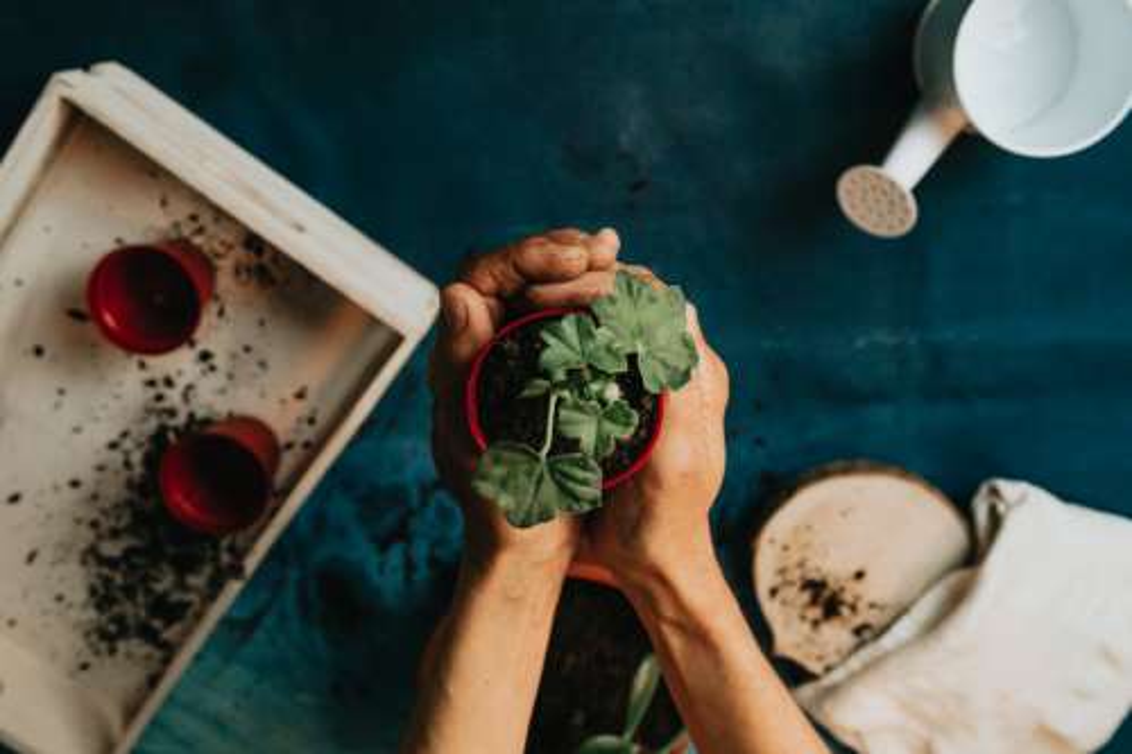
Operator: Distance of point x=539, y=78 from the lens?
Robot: Estimated at 1175 millimetres.
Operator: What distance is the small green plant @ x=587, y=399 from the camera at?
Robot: Estimated at 803 millimetres.
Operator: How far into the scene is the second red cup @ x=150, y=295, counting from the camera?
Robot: Looks like 1111 millimetres.
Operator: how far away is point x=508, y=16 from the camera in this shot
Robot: Close to 1171 millimetres.
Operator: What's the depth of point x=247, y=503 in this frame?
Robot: Its depth is about 1120 millimetres.
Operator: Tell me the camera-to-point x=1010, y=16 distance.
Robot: Looks like 1089 millimetres.
